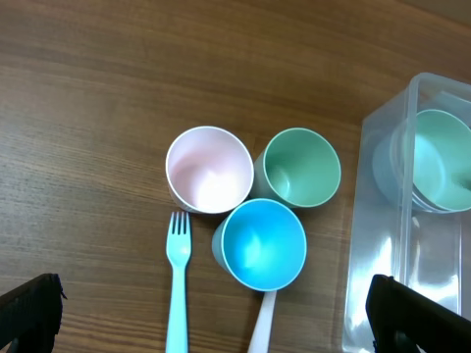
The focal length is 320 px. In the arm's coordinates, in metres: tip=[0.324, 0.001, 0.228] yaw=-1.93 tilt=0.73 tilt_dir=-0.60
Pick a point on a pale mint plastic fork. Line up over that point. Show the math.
Pale mint plastic fork: pixel (180, 240)
Spot straight below the gripper: (164, 267)
Offset right in the image ≈ 0.015 m
Offset up in the image ≈ 0.027 m
Image right, in the arm's axes = (cos(yaw), sin(yaw)) = (cos(-1.93), sin(-1.93)) = (-0.352, -0.936)
Image up, in the arm's axes = (-sin(yaw), cos(yaw)) = (0.936, -0.352)
Move = offset right × image right + offset up × image up = 0.015 × (-0.352, -0.936) + 0.027 × (0.936, -0.352) = (0.020, -0.024) m
New position = tip + move = (0.324, 0.001) + (0.020, -0.024) = (0.344, -0.023) m
Distance to move = √(0.020² + (-0.024)²) = 0.031 m
Already lined up (within 0.02 m)? 0.031 ≥ 0.02, so no
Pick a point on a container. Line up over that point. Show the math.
Container: pixel (454, 254)
Spot straight below the gripper: (164, 267)
Offset right in the image ≈ 0.371 m
Offset up in the image ≈ 0.019 m
Image right, in the arm's axes = (cos(yaw), sin(yaw)) = (cos(-1.93), sin(-1.93)) = (-0.352, -0.936)
Image up, in the arm's axes = (-sin(yaw), cos(yaw)) = (0.936, -0.352)
Move = offset right × image right + offset up × image up = 0.371 × (-0.352, -0.936) + 0.019 × (0.936, -0.352) = (-0.113, -0.354) m
New position = tip + move = (0.324, 0.001) + (-0.113, -0.354) = (0.211, -0.353) m
Distance to move = √((-0.113)² + (-0.354)²) = 0.372 m
Already lined up (within 0.02 m)? 0.372 ≥ 0.02, so no
